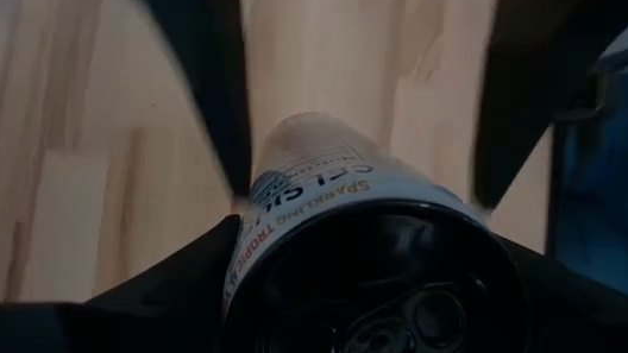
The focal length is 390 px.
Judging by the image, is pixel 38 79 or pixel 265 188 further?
pixel 38 79

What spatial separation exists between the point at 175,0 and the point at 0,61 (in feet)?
0.854

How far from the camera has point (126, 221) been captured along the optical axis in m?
0.293

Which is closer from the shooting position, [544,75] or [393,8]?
[544,75]

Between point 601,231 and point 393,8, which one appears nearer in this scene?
point 393,8

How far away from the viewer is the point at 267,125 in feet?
1.073

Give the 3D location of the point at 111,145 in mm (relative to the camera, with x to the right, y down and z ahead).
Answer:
(-152, -23, 291)

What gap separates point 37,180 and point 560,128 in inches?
19.56

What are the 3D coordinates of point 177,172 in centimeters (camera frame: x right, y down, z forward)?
(-10.7, -0.3, 30.5)

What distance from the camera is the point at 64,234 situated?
28.0 centimetres

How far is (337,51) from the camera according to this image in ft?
1.138

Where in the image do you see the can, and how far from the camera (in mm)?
(350, 253), 68 mm

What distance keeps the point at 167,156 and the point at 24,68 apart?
113 mm

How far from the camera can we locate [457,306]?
7.1 cm

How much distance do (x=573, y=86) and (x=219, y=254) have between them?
0.104 meters

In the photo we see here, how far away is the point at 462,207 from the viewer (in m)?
0.070

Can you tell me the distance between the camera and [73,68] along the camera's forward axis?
283 millimetres

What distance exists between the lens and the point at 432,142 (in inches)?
14.83
